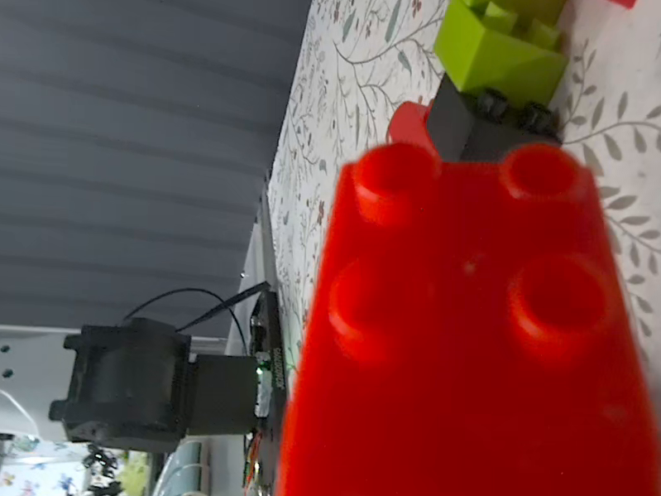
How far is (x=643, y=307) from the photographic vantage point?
0.399 feet

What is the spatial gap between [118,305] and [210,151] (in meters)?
0.253

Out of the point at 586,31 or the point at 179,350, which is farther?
the point at 179,350

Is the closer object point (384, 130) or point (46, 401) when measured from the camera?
point (384, 130)

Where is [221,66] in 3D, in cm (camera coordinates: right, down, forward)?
(-11.1, -18.6, 65.8)

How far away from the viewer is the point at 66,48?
643 millimetres

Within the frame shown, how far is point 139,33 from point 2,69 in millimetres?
134

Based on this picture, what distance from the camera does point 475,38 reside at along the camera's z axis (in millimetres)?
158

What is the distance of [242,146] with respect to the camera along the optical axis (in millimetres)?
717

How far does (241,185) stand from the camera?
750 millimetres

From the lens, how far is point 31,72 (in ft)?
2.147

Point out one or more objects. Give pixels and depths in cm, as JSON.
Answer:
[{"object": "red-lime-black strip", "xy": [500, 9], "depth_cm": 15.6}]

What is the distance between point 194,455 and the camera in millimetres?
879

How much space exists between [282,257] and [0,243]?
37.7 centimetres

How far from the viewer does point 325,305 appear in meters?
0.066

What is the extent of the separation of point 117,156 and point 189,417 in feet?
1.125

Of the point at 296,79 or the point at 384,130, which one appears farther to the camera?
the point at 296,79

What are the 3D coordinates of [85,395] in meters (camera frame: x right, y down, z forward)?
(-0.163, 0.096, 0.447)
